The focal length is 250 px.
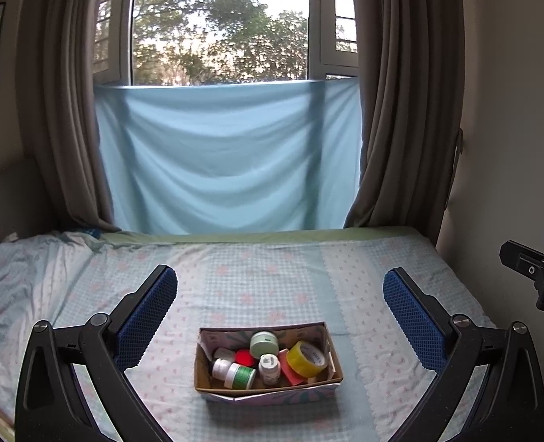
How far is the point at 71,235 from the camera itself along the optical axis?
0.845 m

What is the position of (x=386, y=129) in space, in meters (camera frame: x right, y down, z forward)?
(0.434, -0.340, 0.810)

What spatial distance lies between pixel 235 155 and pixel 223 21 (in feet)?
2.078

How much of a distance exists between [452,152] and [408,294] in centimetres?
108.7

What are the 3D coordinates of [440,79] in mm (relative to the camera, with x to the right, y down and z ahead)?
(698, -570, 713)

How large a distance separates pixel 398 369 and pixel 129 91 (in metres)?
1.458

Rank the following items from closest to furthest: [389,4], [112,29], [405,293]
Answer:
1. [405,293]
2. [389,4]
3. [112,29]

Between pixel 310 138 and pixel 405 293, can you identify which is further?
pixel 310 138

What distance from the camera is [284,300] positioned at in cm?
74.6

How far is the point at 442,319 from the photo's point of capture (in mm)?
70

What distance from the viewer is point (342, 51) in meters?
0.854

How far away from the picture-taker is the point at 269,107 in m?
0.977

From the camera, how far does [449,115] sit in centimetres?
78.2

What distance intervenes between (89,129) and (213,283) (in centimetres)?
87.3

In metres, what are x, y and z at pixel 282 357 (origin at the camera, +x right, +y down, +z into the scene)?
(0.023, 0.337, 0.536)

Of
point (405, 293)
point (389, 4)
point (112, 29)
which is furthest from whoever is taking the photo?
point (112, 29)

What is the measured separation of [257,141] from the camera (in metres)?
1.051

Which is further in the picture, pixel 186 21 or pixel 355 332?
pixel 186 21

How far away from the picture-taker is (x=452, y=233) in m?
0.950

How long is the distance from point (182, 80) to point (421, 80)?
1.019 meters

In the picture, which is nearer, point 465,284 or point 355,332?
point 355,332

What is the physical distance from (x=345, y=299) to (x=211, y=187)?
0.789m

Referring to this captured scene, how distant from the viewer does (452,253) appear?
3.113 feet
